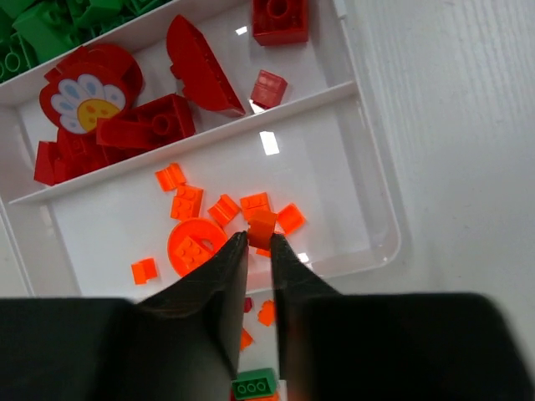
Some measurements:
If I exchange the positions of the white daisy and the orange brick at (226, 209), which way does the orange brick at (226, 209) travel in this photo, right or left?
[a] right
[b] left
b
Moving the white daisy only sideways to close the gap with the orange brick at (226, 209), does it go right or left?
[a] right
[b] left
a
